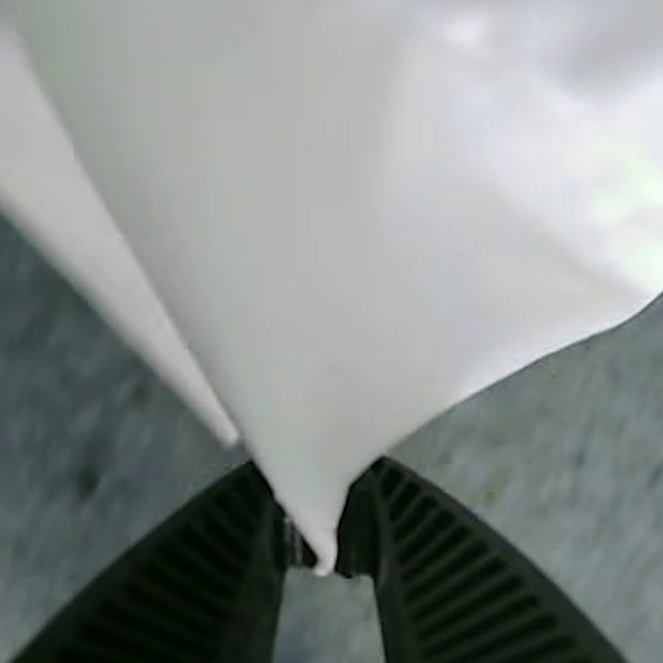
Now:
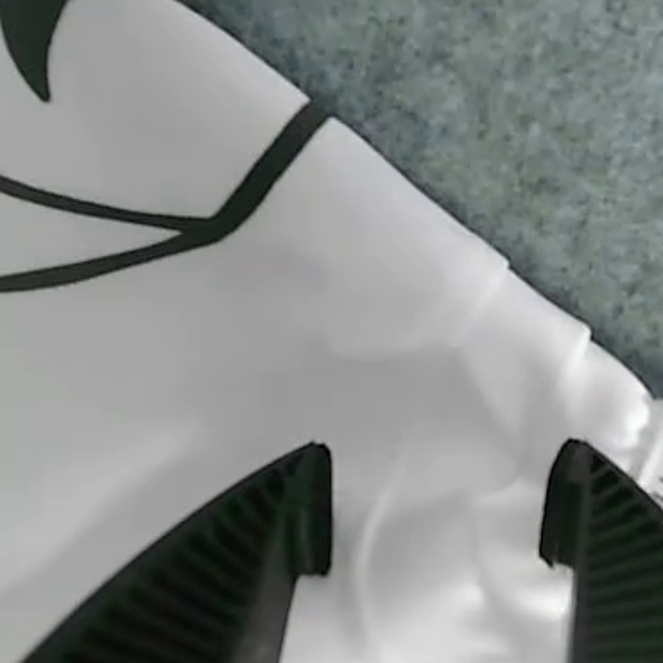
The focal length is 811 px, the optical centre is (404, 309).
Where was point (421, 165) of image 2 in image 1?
out of view
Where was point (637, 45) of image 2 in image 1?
out of view
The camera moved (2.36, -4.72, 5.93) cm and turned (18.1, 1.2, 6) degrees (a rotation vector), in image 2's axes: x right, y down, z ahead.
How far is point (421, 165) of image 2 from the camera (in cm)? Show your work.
Match in image 1: out of view, so can't triangulate
Estimated depth ~ 14.3 cm
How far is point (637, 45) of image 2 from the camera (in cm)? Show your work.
Match in image 1: out of view, so can't triangulate
Estimated depth ~ 14.5 cm
